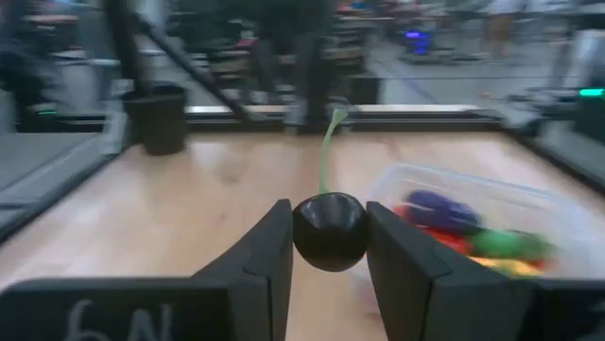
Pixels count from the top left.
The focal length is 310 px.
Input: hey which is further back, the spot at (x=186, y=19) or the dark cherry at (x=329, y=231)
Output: The spot at (x=186, y=19)
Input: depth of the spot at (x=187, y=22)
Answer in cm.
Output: 202.0 centimeters
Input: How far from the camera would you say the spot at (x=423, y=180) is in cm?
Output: 32.9 centimeters
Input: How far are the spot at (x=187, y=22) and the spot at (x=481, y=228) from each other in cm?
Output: 222.2 centimeters
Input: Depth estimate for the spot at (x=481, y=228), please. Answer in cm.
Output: 27.6 centimeters
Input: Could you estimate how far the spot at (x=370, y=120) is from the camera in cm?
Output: 63.3 centimeters
